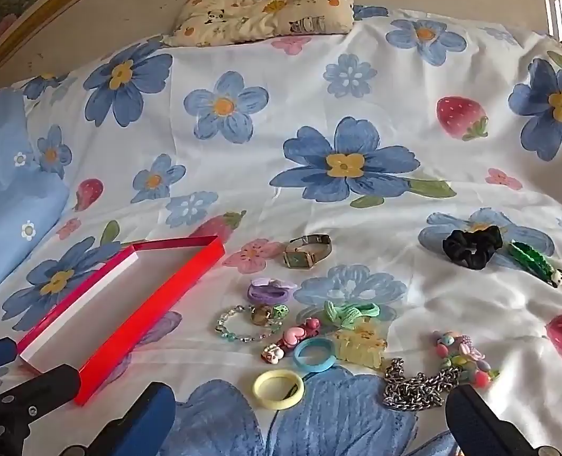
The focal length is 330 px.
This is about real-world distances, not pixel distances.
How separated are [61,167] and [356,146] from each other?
2.680 ft

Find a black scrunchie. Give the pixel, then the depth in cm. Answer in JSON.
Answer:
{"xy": [471, 244], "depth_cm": 31.8}

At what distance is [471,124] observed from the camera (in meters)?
0.588

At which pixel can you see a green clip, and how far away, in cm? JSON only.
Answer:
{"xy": [534, 257], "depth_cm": 28.8}

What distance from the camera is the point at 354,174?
612mm

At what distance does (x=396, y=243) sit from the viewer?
0.368 m

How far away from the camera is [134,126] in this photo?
0.716m

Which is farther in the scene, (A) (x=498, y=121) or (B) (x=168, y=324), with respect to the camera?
(A) (x=498, y=121)

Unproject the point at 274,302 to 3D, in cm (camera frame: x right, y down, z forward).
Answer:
(-0.7, 7.5, 32.4)

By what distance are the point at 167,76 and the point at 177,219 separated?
34.9cm

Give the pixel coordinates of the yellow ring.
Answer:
(278, 390)

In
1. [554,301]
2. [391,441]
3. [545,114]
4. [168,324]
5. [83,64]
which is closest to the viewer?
[391,441]

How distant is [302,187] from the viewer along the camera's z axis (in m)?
0.602

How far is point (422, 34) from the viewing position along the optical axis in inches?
23.38

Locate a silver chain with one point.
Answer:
(417, 385)

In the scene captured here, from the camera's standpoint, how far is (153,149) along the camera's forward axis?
0.732 meters

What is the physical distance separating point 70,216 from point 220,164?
17.79 inches

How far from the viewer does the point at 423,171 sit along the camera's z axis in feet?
1.844

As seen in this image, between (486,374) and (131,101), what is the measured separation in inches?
32.95

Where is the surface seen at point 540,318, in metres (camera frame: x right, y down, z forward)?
(0.241, 0.072, 0.223)

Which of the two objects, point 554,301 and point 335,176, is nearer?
point 554,301

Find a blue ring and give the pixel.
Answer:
(314, 354)
